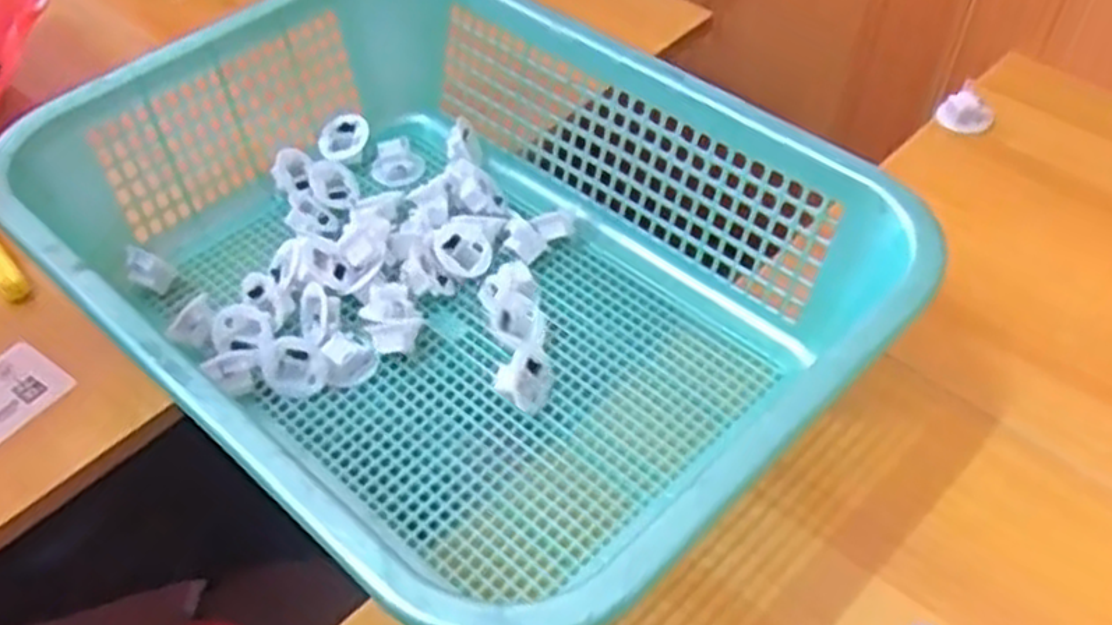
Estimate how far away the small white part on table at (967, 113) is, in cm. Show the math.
Opposite edges: (934, 123), (976, 89)
Real span ≈ 3.4 cm
Apparent span = √((976 - 934)² + (123 - 89)²) = 54 px
Focal length ≈ 1010 px
Depth = focal length × real span / apparent span = 1010 × 3.4 / 54 = 63.6 cm
